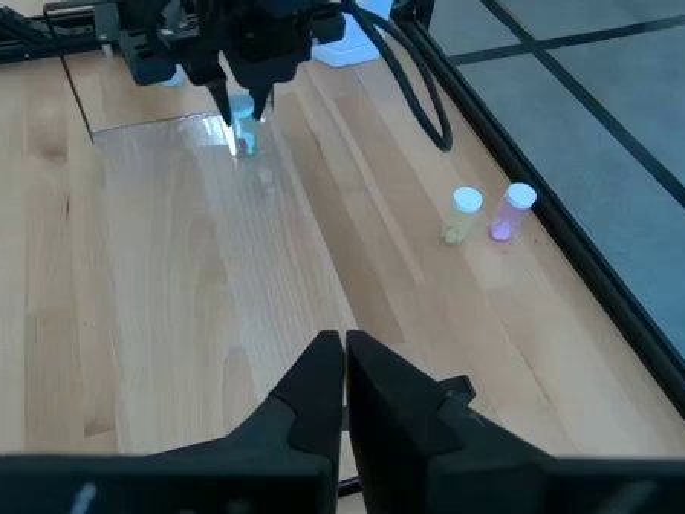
Which side of the yellowish bottle near column 465, row 199 do I nudge, right or left, so it ends up farther from the middle of the image?
=> left
Hit the pink bottle near column 520, row 196 sideways toward the nearest side edge of the frame. Which way is that, left or right?
=> right
If the gripper slid straight sideways into the yellowish bottle near column 465, row 199, which side of the yellowish bottle near column 465, row 199, as the camera sees it, would not take the hit, left or right?
=> right
